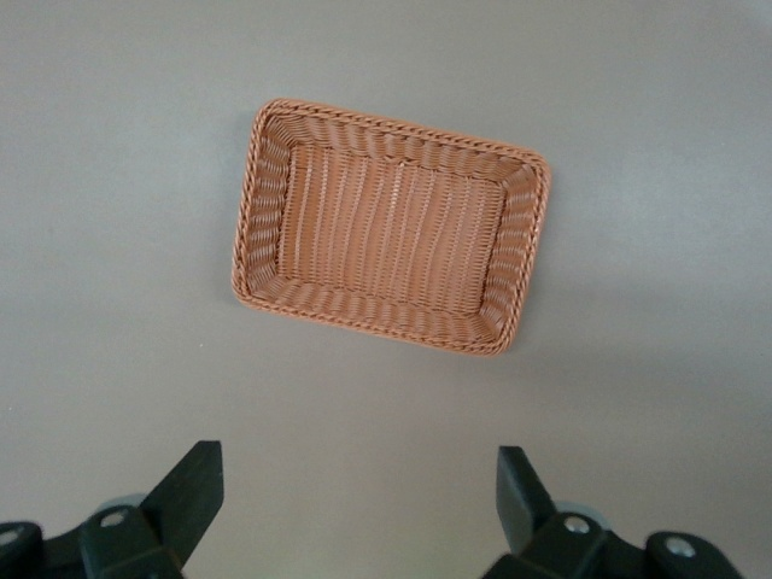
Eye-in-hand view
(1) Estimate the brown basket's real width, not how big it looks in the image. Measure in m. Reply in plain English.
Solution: In reality, the brown basket is 0.343 meters wide.
